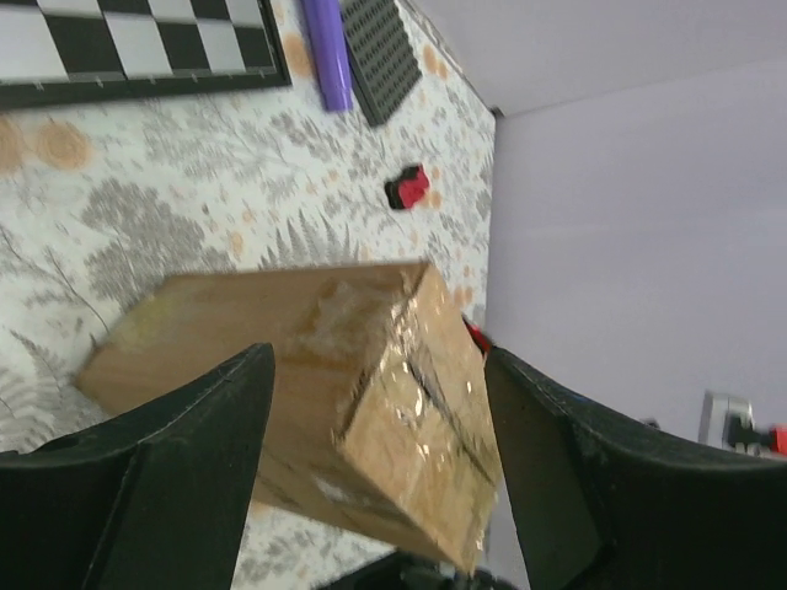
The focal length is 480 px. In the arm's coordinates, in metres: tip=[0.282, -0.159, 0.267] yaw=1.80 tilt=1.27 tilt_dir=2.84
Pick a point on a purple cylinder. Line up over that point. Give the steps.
Purple cylinder: at (332, 31)
Spot straight below the gripper: (19, 347)
Error right in the image: about 0.223 m
Error up in the image: about 0.306 m
Image right, in the arm's axes = (cos(yaw), sin(yaw)) = (cos(1.80), sin(1.80)) = (-0.227, 0.974)
Image up, in the arm's axes = (-sin(yaw), cos(yaw)) = (-0.974, -0.227)
Move = error right * image right + error up * image up = 0.223 * (-0.227, 0.974) + 0.306 * (-0.974, -0.227) = (-0.349, 0.148) m
New position = tip + move = (0.282, -0.159) + (-0.349, 0.148) = (-0.067, -0.011) m
Length of the move = sqrt((-0.349)^2 + 0.148^2) = 0.379 m
Already lined up (within 0.02 m)? 0.379 >= 0.02, so no
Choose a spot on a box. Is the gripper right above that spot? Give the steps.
Box: at (381, 448)
Spot straight below the gripper: (19, 347)
Error right in the image: about 0.051 m
Error up in the image: about -0.040 m
Image right, in the arm's axes = (cos(yaw), sin(yaw)) = (cos(1.80), sin(1.80)) = (-0.227, 0.974)
Image up, in the arm's axes = (-sin(yaw), cos(yaw)) = (-0.974, -0.227)
Move = error right * image right + error up * image up = 0.051 * (-0.227, 0.974) + (-0.040) * (-0.974, -0.227) = (0.027, 0.059) m
New position = tip + move = (0.282, -0.159) + (0.027, 0.059) = (0.309, -0.100) m
Length of the move = sqrt(0.027^2 + 0.059^2) = 0.065 m
Lined up (within 0.02 m)? 0.065 >= 0.02, so no
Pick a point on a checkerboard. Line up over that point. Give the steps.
Checkerboard: at (67, 49)
Spot straight below the gripper: (19, 347)
Error right in the image: about 0.003 m
Error up in the image: about 0.174 m
Image right, in the arm's axes = (cos(yaw), sin(yaw)) = (cos(1.80), sin(1.80)) = (-0.227, 0.974)
Image up, in the arm's axes = (-sin(yaw), cos(yaw)) = (-0.974, -0.227)
Move = error right * image right + error up * image up = 0.003 * (-0.227, 0.974) + 0.174 * (-0.974, -0.227) = (-0.170, -0.037) m
New position = tip + move = (0.282, -0.159) + (-0.170, -0.037) = (0.112, -0.196) m
Length of the move = sqrt((-0.170)^2 + (-0.037)^2) = 0.174 m
Already lined up (within 0.02 m)? 0.174 >= 0.02, so no
